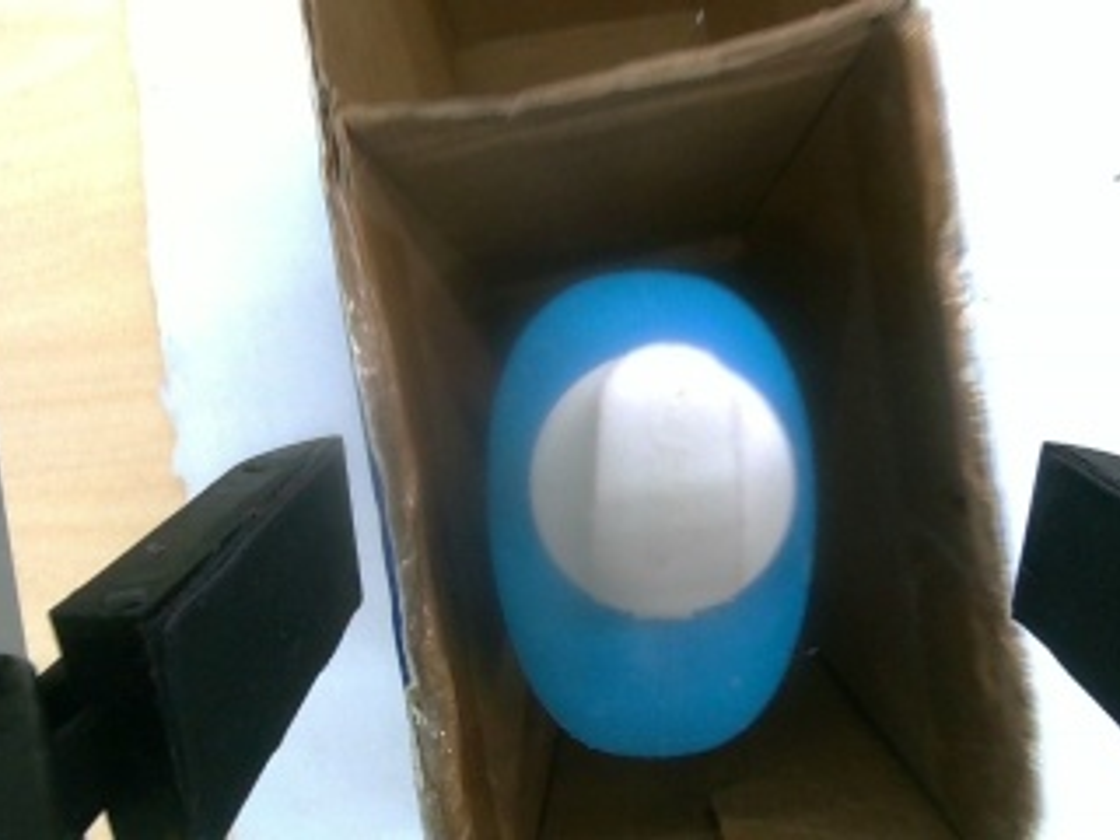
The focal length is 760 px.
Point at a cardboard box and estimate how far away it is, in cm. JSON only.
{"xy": [568, 138], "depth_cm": 14.0}
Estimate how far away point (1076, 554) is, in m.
0.085
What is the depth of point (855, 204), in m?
0.153
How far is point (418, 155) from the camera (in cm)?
13.6
